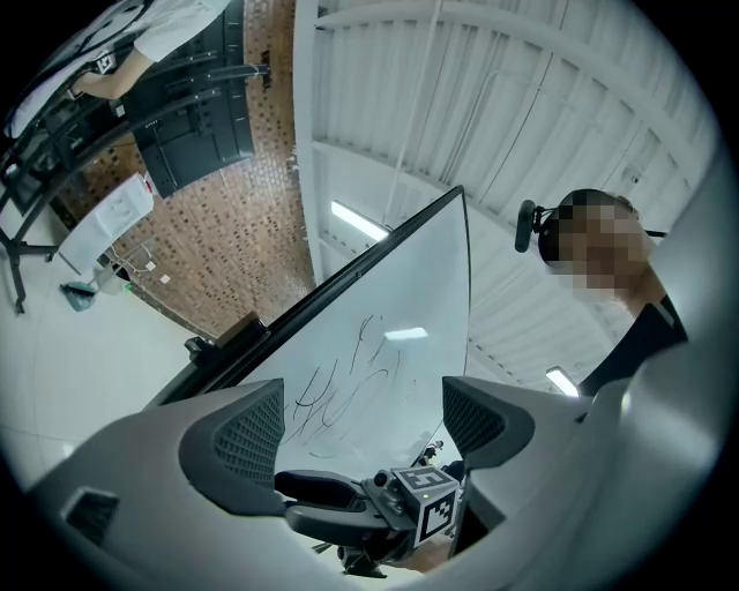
Estimate the distance from the camera to point (446,348). Roughly is fine. Don't use digits.
Answer:
two feet
Need the closer of point (411,189) and point (448,320) to the camera.
Answer:
point (448,320)
From where the camera is, is point (331,240) the more distant one compared to point (263,263)?
Answer:
yes
Is point (365,281) farther from the camera than point (313,193), or is it the other way around?
Answer:
point (313,193)
